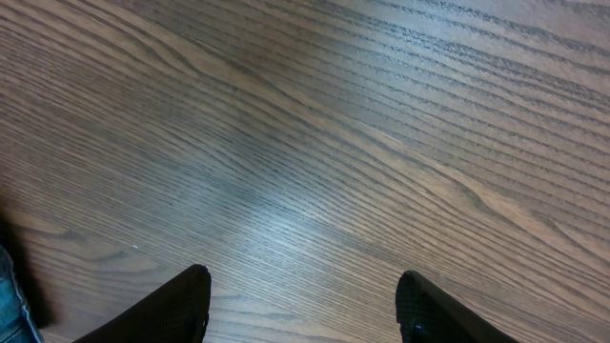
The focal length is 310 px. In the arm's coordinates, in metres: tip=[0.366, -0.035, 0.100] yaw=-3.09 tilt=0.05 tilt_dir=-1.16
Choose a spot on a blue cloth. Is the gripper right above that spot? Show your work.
Blue cloth: at (17, 329)
Where the gripper would land: (307, 158)
Gap right in the picture ≈ -0.212 m
Gap up in the picture ≈ -0.131 m
Picture right, in the arm's axes = (cos(yaw), sin(yaw)) = (cos(-3.09), sin(-3.09)) = (-0.999, -0.052)
Picture up, in the arm's axes = (-sin(yaw), cos(yaw)) = (0.052, -0.999)
Move = gap right × picture right + gap up × picture up = -0.212 × (-0.999, -0.052) + (-0.131) × (0.052, -0.999) = (0.205, 0.142) m
New position = tip + move = (0.366, -0.035) + (0.205, 0.142) = (0.571, 0.107) m
Distance to move = √(0.205² + 0.142²) = 0.249 m
Lined up (within 0.02 m)? 0.249 ≥ 0.02, so no
